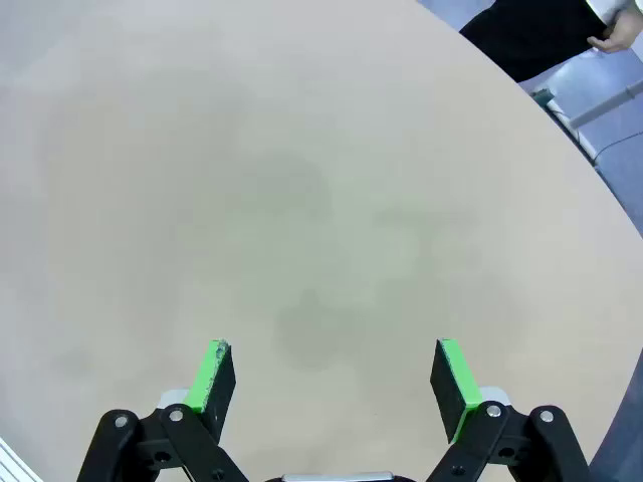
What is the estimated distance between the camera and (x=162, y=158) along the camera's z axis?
0.26 meters

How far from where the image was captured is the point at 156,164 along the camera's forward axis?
25.5 centimetres

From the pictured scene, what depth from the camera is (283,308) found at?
10.18 inches

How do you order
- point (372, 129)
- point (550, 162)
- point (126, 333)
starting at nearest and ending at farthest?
point (126, 333) < point (372, 129) < point (550, 162)

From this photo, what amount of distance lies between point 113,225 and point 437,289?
0.847 ft

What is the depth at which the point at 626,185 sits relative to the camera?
1.46 m

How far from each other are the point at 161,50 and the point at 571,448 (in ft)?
1.20

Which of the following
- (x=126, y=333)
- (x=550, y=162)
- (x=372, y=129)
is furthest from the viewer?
(x=550, y=162)

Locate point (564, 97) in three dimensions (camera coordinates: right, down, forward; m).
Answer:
(1.240, -0.768, 1.457)

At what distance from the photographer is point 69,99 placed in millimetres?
247

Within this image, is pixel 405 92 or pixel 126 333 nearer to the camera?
pixel 126 333

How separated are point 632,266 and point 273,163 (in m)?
0.43

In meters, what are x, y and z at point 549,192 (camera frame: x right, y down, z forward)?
(0.226, -0.055, 0.310)

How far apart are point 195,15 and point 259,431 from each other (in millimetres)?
360

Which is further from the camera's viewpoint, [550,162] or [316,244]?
[550,162]

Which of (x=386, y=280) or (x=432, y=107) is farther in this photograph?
(x=432, y=107)

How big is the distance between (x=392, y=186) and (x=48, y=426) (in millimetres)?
353

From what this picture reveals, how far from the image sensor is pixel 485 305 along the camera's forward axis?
11.21 inches

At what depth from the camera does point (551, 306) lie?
0.30 metres

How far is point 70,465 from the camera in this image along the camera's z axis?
21.3 cm

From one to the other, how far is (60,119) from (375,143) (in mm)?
275

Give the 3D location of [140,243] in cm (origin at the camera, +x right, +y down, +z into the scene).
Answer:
(-13.5, -0.3, 24.7)

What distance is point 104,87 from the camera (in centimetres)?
25.4
